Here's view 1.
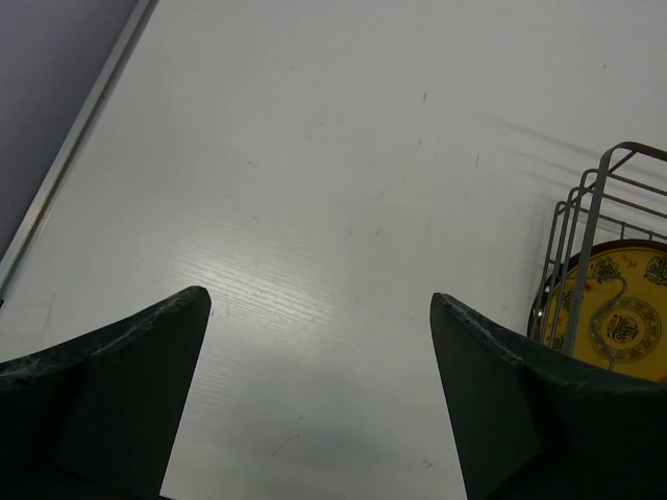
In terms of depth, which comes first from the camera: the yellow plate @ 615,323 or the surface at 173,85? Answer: The yellow plate @ 615,323
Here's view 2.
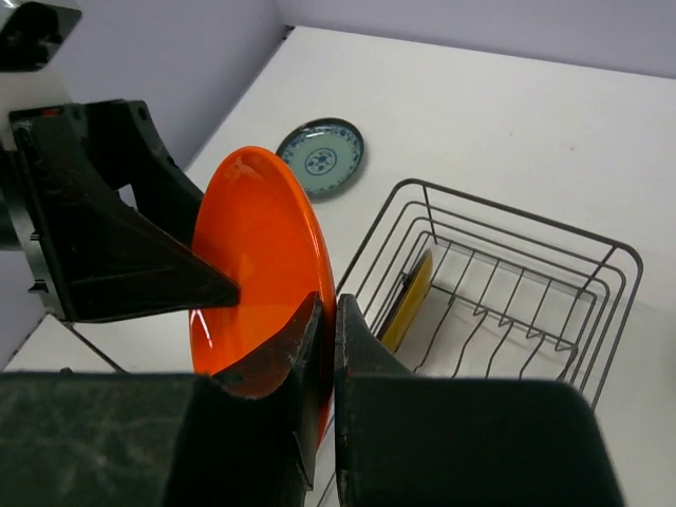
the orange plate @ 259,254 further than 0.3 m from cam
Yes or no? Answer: No
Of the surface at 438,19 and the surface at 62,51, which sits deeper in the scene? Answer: The surface at 438,19
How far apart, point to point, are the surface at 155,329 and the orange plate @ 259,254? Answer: 0.486 m
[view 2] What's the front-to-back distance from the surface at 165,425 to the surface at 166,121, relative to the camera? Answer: 0.697 m
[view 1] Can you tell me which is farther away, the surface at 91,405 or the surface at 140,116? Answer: The surface at 140,116
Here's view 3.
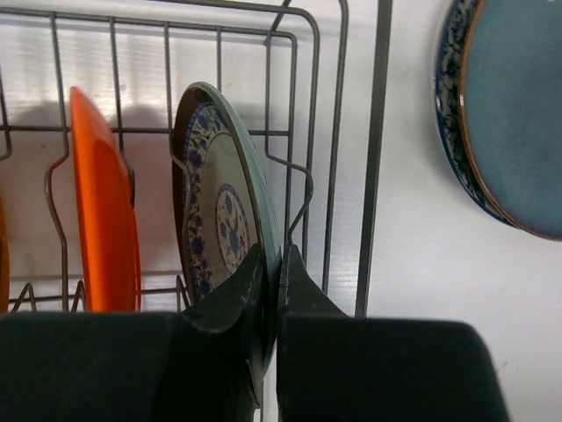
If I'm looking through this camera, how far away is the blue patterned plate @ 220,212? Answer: 0.186 m
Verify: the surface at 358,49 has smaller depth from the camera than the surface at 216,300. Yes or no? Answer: No
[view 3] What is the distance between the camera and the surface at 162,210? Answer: 0.240 m
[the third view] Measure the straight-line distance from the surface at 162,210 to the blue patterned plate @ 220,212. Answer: 0.075 m
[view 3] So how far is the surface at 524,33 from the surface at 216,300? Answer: 0.272 m
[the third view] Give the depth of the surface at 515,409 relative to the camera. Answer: 0.350 m
